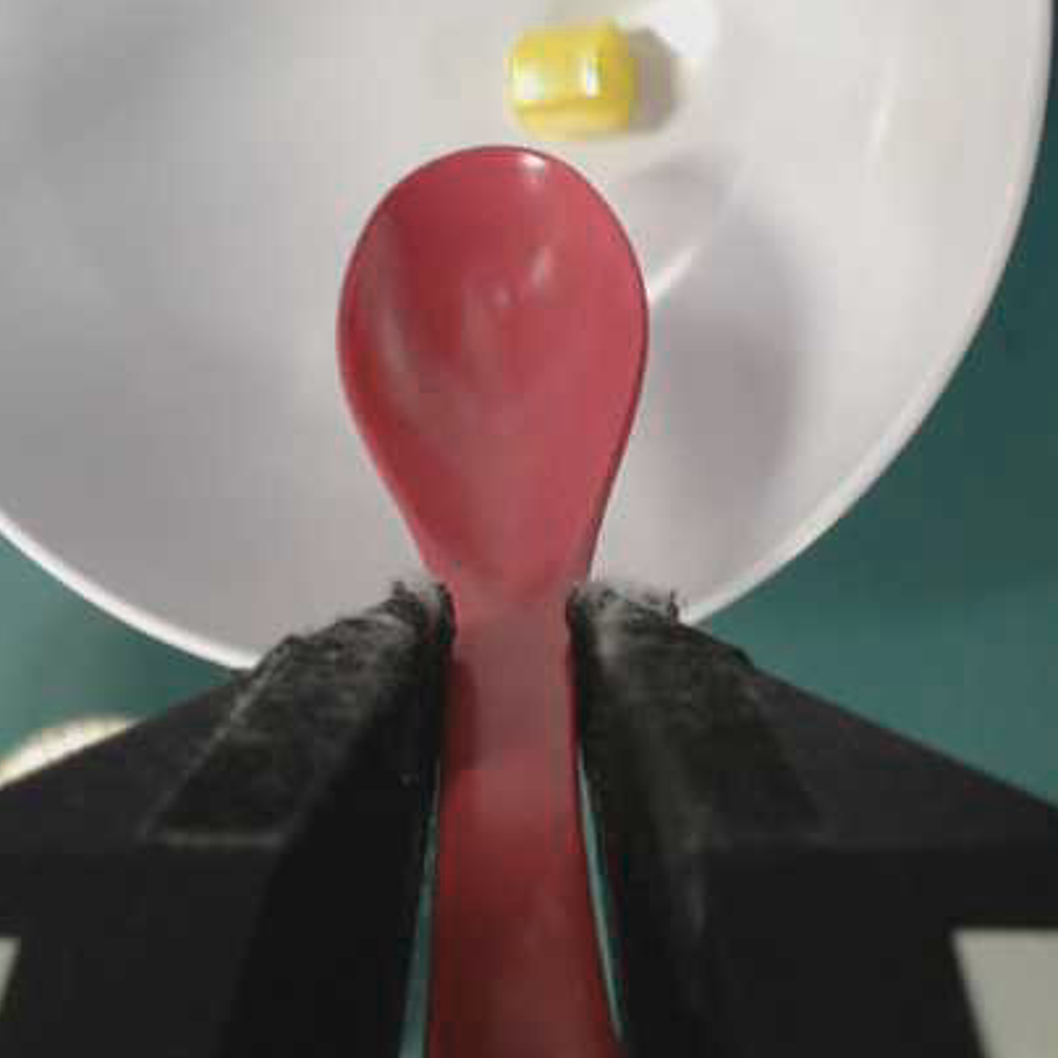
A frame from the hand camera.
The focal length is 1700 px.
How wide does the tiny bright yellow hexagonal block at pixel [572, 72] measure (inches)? Roughly 0.7 in.
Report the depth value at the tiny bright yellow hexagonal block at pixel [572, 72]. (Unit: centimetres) 23.0 cm, roughly.
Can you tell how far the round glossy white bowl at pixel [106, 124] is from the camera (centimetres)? Somewhere near 23.7 cm.
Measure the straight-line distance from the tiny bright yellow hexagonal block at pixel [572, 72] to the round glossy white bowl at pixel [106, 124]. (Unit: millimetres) Around 65 mm, point to point.
